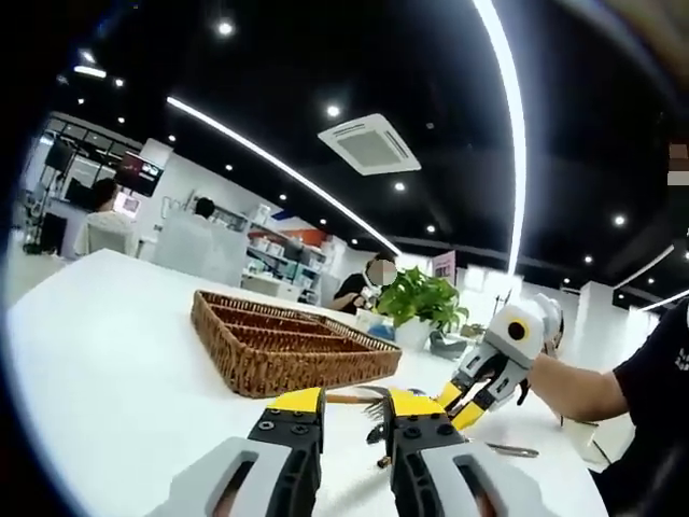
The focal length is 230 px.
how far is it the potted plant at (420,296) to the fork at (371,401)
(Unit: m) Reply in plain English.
roughly 0.59 m
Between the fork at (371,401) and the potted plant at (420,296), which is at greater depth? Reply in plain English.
The potted plant is the farther one.
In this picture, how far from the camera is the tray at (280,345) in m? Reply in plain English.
About 0.31 m.
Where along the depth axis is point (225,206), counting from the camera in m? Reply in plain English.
3.72 m.
